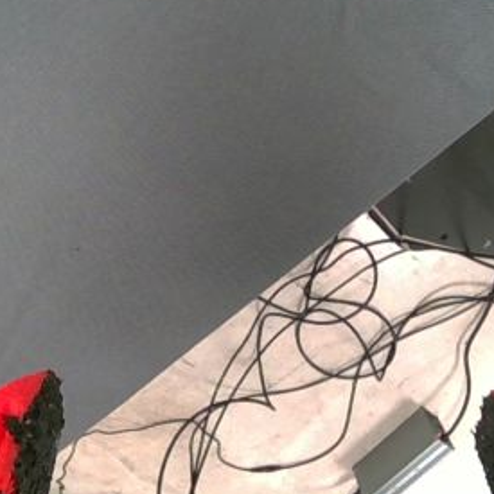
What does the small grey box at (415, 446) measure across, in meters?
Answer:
I'd put it at 0.097 meters.
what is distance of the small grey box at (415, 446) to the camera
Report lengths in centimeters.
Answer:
139.3 centimeters, roughly.
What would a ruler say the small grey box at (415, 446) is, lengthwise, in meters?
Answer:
Around 0.218 meters, longest side.
